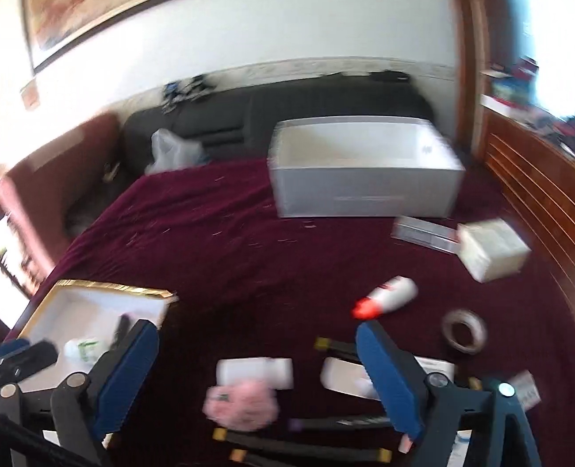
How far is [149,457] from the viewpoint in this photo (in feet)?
0.546

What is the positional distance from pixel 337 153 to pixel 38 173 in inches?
52.74

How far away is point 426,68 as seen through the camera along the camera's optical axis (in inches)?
51.00

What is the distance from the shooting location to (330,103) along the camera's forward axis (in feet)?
4.244

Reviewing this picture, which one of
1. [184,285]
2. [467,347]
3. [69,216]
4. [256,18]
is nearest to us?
[467,347]

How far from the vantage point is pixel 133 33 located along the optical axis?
46.60 inches

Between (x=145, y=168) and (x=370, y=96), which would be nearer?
(x=370, y=96)

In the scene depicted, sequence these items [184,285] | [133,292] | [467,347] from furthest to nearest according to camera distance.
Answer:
[184,285] > [133,292] > [467,347]

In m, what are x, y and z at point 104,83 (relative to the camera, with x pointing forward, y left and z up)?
(1.357, 1.211, 1.073)

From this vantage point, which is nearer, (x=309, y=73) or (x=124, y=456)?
(x=124, y=456)

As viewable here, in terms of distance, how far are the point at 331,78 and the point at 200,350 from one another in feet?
4.910

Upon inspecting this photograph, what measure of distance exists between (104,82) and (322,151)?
1775 millimetres

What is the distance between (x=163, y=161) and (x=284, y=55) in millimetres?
914

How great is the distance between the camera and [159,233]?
0.457 m

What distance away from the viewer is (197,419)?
8.07 inches

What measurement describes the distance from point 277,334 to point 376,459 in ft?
0.562

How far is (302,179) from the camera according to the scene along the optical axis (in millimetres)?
395

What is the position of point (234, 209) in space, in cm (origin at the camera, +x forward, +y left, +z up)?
(48.6, 9.5, 4.3)

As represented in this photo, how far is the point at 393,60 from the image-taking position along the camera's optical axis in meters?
1.299

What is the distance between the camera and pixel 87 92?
137.1cm

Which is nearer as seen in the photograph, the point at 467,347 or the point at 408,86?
the point at 467,347

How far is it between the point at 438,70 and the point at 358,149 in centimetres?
140.9

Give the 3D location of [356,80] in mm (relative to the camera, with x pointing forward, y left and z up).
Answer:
(1299, -399, 840)
